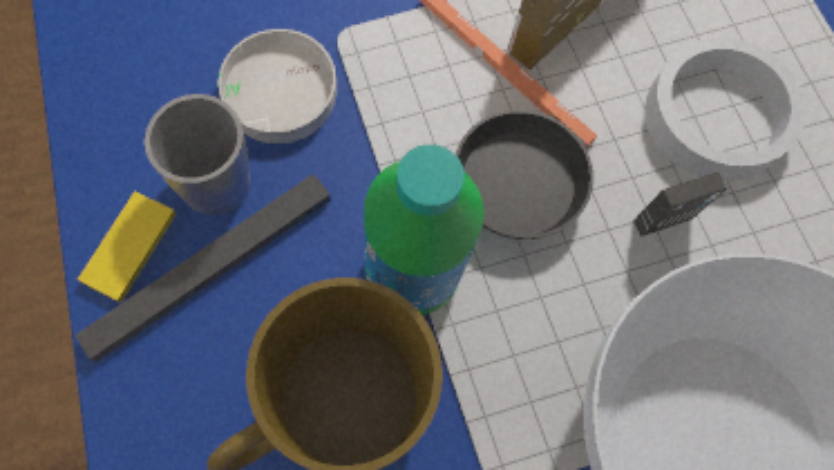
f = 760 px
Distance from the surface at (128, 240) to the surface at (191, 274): 5 cm
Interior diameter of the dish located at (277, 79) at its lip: 8 cm
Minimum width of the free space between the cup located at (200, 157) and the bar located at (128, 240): 1 cm
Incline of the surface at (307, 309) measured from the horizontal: 89 deg
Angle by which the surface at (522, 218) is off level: 0 deg
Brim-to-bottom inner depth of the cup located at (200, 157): 7 cm
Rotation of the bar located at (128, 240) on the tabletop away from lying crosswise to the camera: 65 deg
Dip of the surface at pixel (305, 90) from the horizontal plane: 0 deg
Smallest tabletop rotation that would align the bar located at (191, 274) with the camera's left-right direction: 38 deg
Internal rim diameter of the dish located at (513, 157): 8 cm
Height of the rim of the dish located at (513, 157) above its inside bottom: 2 cm
